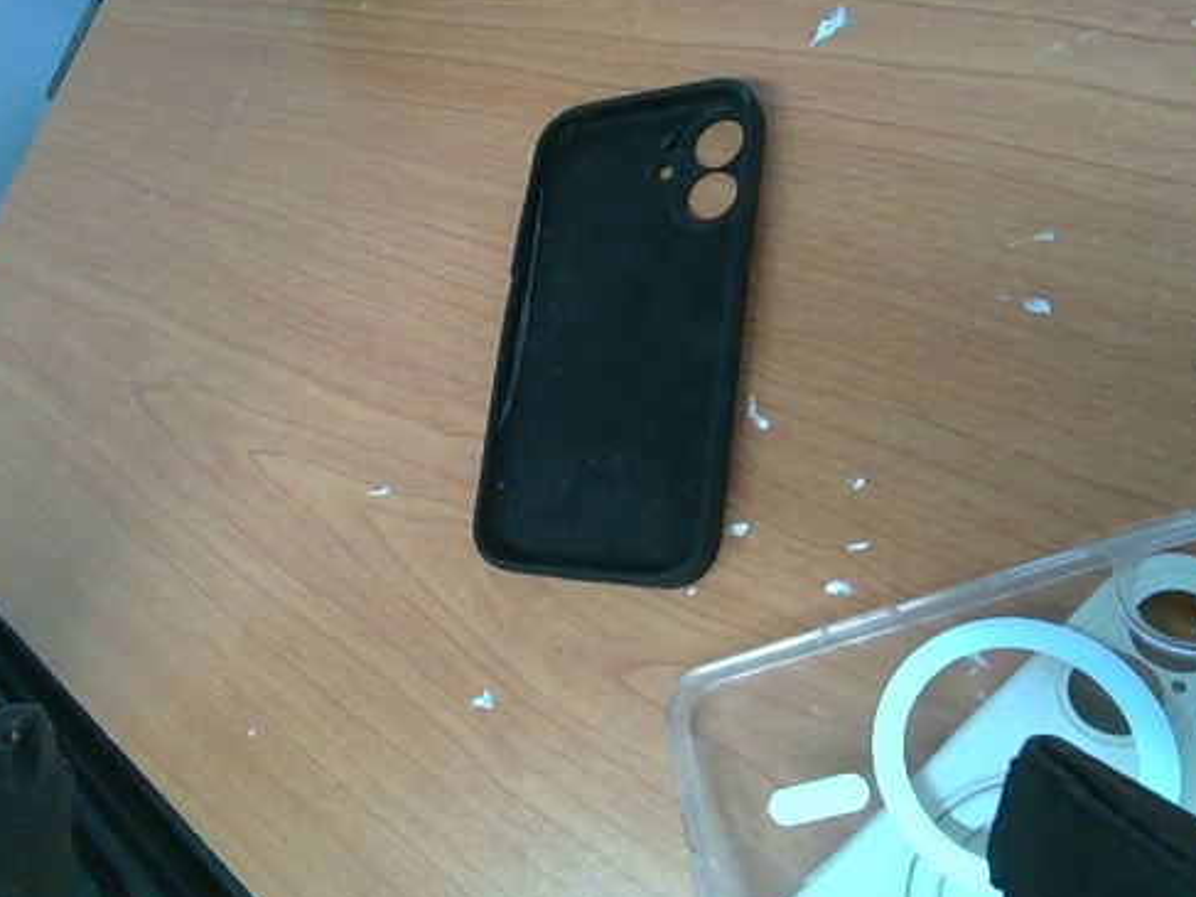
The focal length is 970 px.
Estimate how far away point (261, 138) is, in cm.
41.5
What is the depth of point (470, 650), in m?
0.290
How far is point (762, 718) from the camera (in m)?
0.239
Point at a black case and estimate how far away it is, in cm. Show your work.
Location: (622, 330)
Edges: (590, 582), (652, 92)
Size in the image = sqrt((652 - 590)**2 + (582 - 92)**2) = 494 px
Real size ~ 15.6 cm
Depth = focal length * real size / size in the image = 970 * 15.6 / 494 = 30.6 cm
